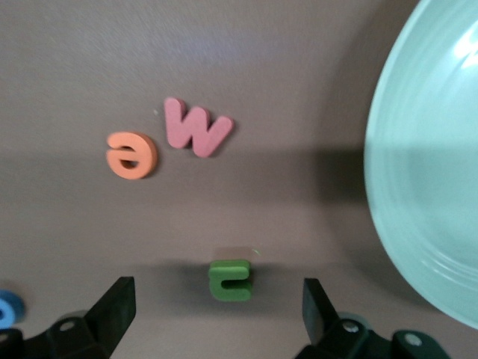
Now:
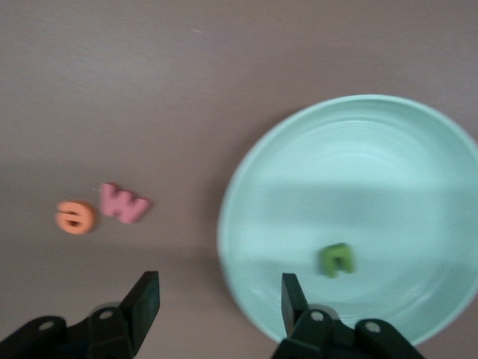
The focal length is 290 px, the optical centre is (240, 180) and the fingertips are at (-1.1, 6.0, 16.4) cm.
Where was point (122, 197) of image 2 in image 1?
[195, 118]
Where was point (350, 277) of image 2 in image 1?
out of view
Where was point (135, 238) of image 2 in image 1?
[216, 179]
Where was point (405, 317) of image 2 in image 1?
out of view
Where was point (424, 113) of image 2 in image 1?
out of view
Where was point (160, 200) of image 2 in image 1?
[247, 119]
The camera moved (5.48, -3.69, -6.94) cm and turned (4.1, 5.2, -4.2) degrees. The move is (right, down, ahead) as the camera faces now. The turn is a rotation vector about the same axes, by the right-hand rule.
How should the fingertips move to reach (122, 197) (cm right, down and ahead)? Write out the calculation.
In image 1: (195, 118)
Lens distortion: small
Corrected for the turn = (195, 118) rotated by (-4.1, -5.2, 4.2) degrees = (172, 134)
Disparity in y = 134 - 197 = -63 px
Pixels from centre = 134 - 180 = -46 px
Depth = (focal length · move down - pixels from centre · move ahead) / disparity = (290 · (-3.69) - (-46) · (-6.94)) / (-63) = (-1070.1 - 319.24) / (-63) = -1389.34 / (-63) = 22.1 cm
Right of the camera = (x - centre x) · depth / focal length = (122 - 240) · 22.1 / 290 = -9.0 cm
Down from the camera = (y - centre y) · depth / focal length = (197 - 180) · 22.1 / 290 = 1.3 cm
From the fingertips = (right, down, depth) - fingertips = (-9.0, 1.3, 22.1) - (-1.1, 6.0, 16.4) = (-7.9, -4.7, 5.7) cm
Between the fingers? no
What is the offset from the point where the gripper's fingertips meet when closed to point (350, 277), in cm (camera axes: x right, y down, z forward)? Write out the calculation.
In image 1: out of view, so can't triangulate
Depth ≈ 23.3 cm
Right of the camera = (x - centre x) · depth / focal length = (350 - 240) · 23.3 / 290 = 8.8 cm
Down from the camera = (y - centre y) · depth / focal length = (277 - 180) · 23.3 / 290 = 7.8 cm
From the fingertips = (right, down, depth) - fingertips = (8.8, 7.8, 23.3) - (-1.1, 6.0, 16.4) = (9.9, 1.8, 6.9) cm
Between the fingers? no
